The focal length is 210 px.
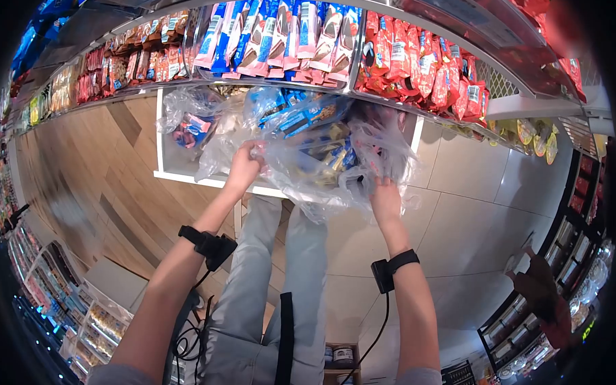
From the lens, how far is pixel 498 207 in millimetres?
1043

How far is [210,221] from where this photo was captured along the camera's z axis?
30.3cm

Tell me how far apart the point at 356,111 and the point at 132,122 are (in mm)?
1194

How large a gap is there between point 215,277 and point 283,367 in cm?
119.9

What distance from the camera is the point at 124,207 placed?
106.9 cm

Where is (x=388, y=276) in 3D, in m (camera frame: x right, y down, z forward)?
(0.154, 0.160, 0.358)

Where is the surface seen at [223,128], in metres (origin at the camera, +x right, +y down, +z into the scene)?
(-0.261, -0.198, 0.589)

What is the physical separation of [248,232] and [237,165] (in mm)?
333

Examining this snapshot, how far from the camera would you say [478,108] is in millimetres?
237

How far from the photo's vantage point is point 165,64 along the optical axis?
11.07 inches

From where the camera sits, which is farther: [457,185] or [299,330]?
[457,185]

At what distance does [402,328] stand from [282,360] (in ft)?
0.890

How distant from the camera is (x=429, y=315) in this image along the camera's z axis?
245 millimetres

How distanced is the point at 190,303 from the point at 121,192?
94.1 cm

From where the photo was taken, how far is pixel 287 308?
0.457 meters

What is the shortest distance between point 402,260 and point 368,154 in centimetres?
28.9

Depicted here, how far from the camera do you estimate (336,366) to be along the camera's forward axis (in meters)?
1.456

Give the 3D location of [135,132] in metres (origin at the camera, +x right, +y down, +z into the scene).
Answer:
(-0.988, -0.346, 0.859)

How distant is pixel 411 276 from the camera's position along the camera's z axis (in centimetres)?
31.0
